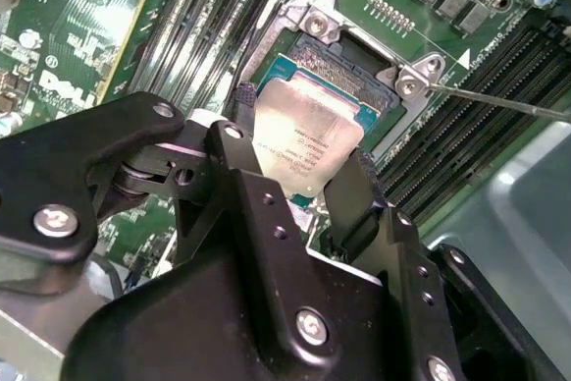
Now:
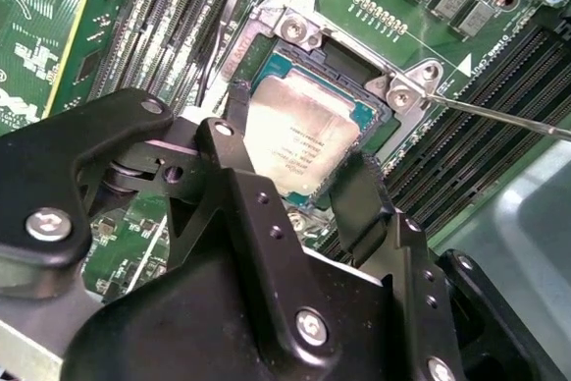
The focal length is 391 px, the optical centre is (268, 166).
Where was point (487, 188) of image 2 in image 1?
[482, 169]
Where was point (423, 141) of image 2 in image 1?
[426, 127]
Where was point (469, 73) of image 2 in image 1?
[468, 66]
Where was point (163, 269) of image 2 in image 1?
hidden
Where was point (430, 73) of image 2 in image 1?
[433, 65]
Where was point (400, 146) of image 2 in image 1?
[406, 131]
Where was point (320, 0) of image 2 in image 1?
[339, 0]
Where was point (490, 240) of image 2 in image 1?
[484, 216]
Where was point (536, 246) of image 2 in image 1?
[524, 220]
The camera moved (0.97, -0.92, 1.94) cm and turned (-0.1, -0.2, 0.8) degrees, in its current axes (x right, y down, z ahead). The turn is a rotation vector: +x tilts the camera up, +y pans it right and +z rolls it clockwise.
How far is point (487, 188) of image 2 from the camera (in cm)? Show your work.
Same point in image 1: (482, 169)
Lens distortion: small
With the camera's turn undone = (482, 169) rotated by (0.1, 0.2, -0.8) degrees = (484, 165)
Parallax in y = 165 − 188 = -23 px
Pixels from centre = 165 − 166 = -1 px
Depth = (focal length × move down − pixels from centre × move ahead) / parallax = (391 × (-0.92) − (-1) × 1.94) / (-23) = (-359.72 − (-1.94)) / (-23) = -357.78 / (-23) = 15.6 cm
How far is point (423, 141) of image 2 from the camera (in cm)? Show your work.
Same point in image 1: (426, 127)
Lens distortion: small
With the camera's turn undone = (426, 127) rotated by (0.1, 0.2, -0.8) degrees = (427, 124)
Parallax in y = 124 − 141 = -17 px
Pixels from centre = 124 − 166 = -42 px
Depth = (focal length × move down − pixels from centre × move ahead) / parallax = (391 × (-0.92) − (-42) × 1.94) / (-17) = (-359.72 − (-81.48)) / (-17) = -278.24 / (-17) = 16.4 cm
